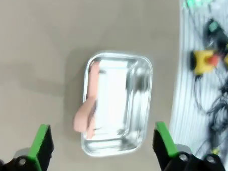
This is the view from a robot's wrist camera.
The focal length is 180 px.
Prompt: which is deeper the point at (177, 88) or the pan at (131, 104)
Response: My answer is the point at (177, 88).

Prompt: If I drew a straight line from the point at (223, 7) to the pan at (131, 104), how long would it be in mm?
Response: They're about 687 mm apart.

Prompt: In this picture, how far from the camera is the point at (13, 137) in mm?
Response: 313 mm, roughly.

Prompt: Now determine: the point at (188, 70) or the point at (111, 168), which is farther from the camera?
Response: The point at (188, 70).

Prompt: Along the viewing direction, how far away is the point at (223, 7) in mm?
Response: 692 mm from the camera.

